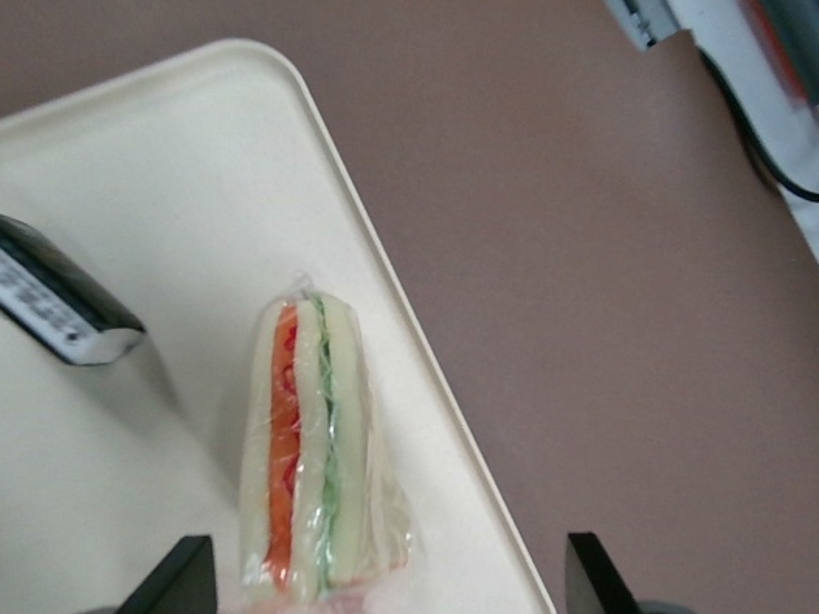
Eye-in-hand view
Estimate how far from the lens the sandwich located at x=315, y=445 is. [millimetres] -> Around 244 millimetres.
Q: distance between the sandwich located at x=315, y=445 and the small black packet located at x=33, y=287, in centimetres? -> About 13.3 centimetres apart.
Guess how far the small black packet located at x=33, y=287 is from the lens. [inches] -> The small black packet located at x=33, y=287 sits about 9.6 inches away.
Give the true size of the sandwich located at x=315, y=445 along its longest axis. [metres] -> 0.144 metres, roughly.
